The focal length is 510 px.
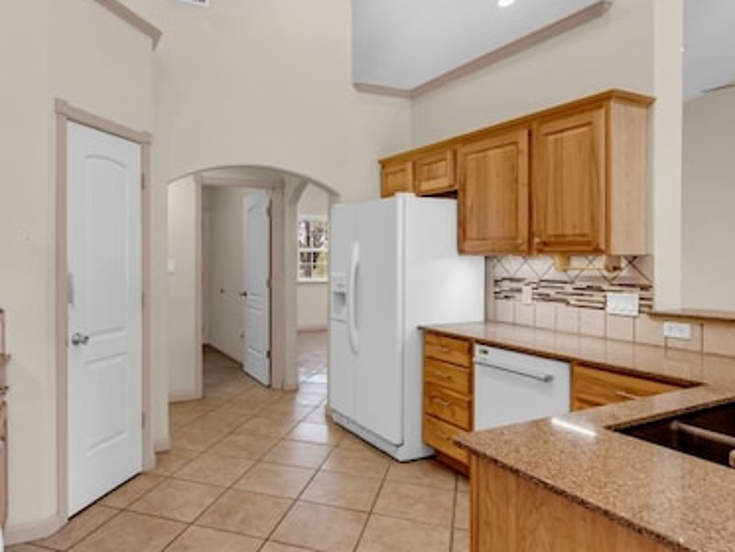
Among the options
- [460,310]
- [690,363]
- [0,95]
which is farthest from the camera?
[460,310]

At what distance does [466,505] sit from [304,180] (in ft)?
9.53

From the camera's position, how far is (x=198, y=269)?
4879 mm

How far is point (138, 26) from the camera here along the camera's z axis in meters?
2.93

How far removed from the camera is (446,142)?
3755 mm

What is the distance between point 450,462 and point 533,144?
6.76 ft

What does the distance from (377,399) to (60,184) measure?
2.46m

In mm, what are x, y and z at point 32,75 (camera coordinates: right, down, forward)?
(-1633, -974, 2242)

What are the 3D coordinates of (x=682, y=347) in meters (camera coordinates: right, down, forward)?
(1.61, 0.36, 2.95)

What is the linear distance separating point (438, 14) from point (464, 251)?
2818 millimetres

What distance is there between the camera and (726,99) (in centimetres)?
653

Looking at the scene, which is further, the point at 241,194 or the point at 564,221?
the point at 241,194

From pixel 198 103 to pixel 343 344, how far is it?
2.15 meters

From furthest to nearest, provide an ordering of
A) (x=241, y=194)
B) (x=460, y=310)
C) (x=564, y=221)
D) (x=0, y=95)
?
(x=241, y=194) → (x=460, y=310) → (x=564, y=221) → (x=0, y=95)

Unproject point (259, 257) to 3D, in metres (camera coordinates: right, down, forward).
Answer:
(-1.20, -0.21, 5.40)

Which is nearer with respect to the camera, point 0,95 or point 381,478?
point 0,95

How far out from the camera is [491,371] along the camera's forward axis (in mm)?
3124

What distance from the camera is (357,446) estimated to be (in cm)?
381

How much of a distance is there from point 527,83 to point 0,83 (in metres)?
3.27

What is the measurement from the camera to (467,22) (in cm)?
530

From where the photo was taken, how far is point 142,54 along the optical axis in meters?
2.99

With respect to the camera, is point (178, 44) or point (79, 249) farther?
point (178, 44)

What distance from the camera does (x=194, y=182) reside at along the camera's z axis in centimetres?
473
